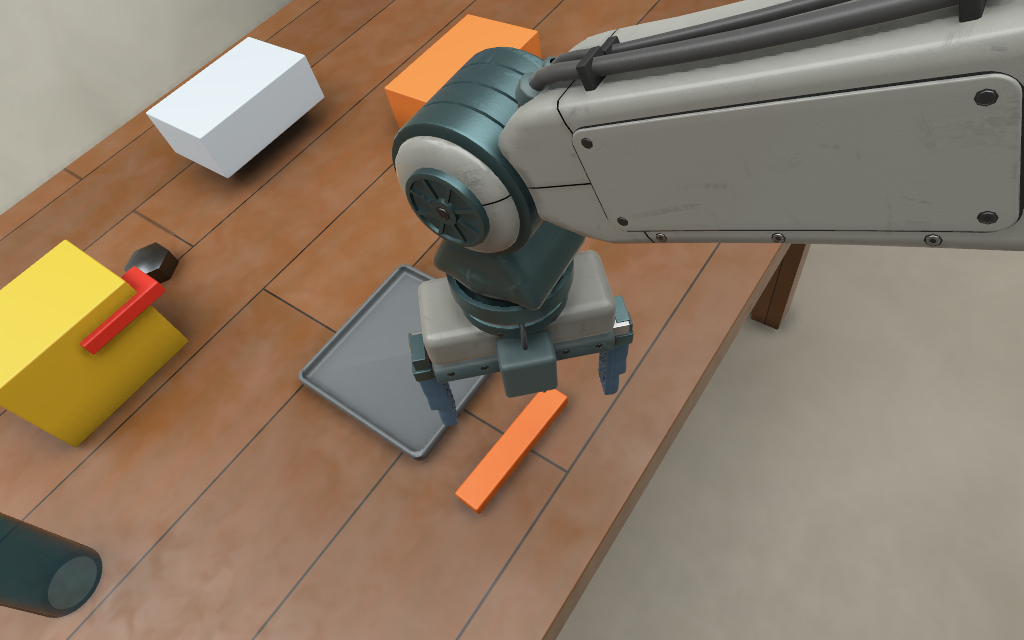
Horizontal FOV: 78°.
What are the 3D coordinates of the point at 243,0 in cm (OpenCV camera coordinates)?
(-117.5, -139.9, 275.3)

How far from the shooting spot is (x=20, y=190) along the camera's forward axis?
2.362 metres

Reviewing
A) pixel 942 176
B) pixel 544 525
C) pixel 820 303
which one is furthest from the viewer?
pixel 820 303

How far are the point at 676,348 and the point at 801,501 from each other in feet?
3.037

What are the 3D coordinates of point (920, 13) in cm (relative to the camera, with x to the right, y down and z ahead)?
(9.1, -6.8, 13.9)

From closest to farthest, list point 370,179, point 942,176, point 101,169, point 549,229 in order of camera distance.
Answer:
point 942,176, point 549,229, point 370,179, point 101,169

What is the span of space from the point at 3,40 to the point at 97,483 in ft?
7.576

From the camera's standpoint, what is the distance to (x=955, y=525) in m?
1.250

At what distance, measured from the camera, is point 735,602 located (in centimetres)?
123.5

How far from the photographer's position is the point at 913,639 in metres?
1.154

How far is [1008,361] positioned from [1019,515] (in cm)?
36.4

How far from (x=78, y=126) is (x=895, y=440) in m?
2.907

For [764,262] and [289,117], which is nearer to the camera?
[764,262]

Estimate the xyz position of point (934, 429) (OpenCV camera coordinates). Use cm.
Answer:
(91.6, 23.7, 136.3)

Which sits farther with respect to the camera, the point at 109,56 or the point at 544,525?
the point at 109,56

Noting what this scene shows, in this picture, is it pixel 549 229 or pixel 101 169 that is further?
pixel 101 169

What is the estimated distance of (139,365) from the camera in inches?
26.10

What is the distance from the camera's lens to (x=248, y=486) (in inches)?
23.12

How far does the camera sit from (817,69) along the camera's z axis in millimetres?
153

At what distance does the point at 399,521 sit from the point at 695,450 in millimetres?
1023

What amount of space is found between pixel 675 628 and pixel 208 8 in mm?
2868

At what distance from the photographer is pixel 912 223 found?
168mm

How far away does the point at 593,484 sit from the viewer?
535 mm
